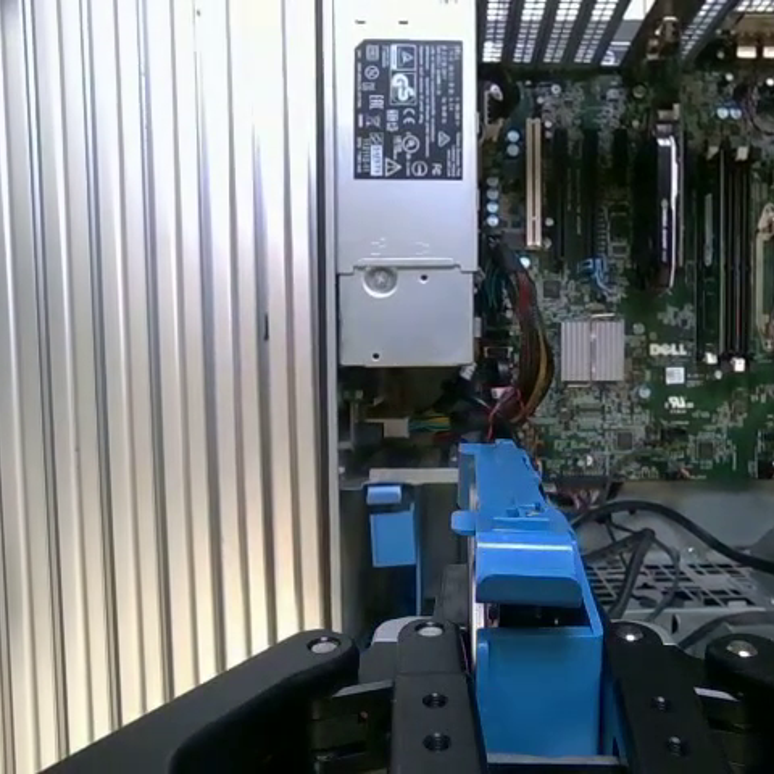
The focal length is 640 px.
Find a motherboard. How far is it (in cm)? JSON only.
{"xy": [739, 329], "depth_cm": 44.8}
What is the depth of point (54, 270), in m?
0.475
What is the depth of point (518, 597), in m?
0.108
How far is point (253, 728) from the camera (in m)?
0.089
